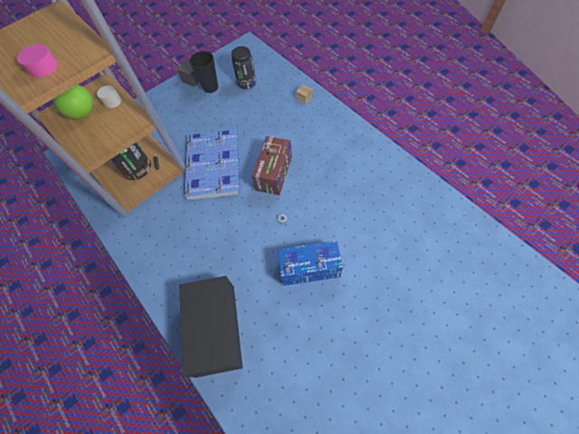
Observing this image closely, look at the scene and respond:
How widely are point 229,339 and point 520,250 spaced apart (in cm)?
67.2

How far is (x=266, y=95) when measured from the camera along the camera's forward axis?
3.436 ft

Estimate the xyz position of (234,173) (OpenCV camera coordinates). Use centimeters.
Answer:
(-14.3, -11.4, 90.2)

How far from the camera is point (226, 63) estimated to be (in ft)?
3.673

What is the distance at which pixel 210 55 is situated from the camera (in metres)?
0.999

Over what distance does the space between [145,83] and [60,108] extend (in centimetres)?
191.7

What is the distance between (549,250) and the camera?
1.741 metres

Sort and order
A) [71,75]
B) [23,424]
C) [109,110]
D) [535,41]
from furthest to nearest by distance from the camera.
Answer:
[535,41], [23,424], [109,110], [71,75]

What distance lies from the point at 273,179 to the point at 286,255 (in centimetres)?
19.5

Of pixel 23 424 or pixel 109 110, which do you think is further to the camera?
pixel 23 424

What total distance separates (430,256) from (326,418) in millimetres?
410

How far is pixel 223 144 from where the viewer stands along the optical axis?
947 mm

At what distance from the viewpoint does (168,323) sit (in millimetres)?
757

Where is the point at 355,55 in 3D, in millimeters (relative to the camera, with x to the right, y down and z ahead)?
(471, -1143, 2450)

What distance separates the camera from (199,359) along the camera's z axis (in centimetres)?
64.0

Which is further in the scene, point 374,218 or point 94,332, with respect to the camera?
point 94,332

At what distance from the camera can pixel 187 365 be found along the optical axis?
0.636 meters
